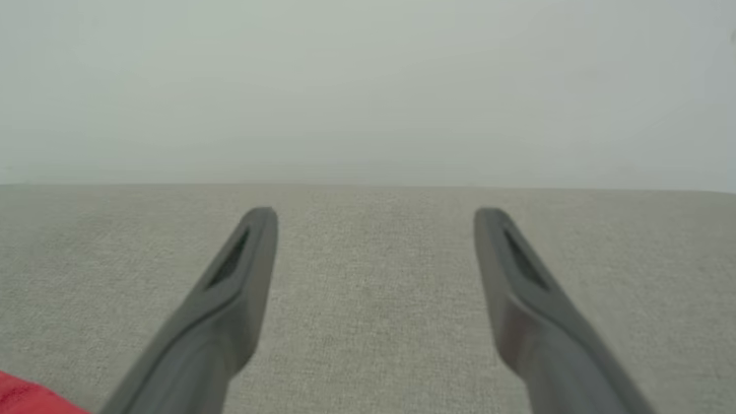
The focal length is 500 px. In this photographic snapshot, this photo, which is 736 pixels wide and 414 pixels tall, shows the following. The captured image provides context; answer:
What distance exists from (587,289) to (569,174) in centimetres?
35.2

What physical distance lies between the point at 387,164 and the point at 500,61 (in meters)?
0.207

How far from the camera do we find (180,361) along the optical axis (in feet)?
0.234

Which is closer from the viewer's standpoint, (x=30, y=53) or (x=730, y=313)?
(x=730, y=313)

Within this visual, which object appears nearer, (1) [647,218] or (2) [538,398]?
(2) [538,398]

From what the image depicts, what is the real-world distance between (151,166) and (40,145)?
204mm

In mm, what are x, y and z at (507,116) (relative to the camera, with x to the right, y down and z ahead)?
(181, -119, 644)

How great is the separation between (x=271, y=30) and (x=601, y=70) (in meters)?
0.418

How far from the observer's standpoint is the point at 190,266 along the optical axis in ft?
1.340

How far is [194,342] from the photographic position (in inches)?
2.94

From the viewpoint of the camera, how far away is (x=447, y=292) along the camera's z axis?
0.358m

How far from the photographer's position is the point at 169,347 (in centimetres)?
7.3

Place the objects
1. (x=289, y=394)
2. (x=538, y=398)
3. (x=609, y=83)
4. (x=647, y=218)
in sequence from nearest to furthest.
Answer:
(x=538, y=398) → (x=289, y=394) → (x=647, y=218) → (x=609, y=83)

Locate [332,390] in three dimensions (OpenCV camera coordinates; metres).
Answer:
(-0.021, 0.107, 0.292)

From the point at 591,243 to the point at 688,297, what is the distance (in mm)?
83

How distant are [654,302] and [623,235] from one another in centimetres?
8.6

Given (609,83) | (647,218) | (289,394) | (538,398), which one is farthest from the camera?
(609,83)

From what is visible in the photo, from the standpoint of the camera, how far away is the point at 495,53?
60.7cm

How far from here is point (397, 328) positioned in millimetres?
330

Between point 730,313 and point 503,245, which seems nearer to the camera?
point 503,245

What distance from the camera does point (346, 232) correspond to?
0.440 meters

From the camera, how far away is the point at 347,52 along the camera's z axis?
2.088ft

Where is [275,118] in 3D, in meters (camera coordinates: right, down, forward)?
(-0.132, -0.127, 0.701)
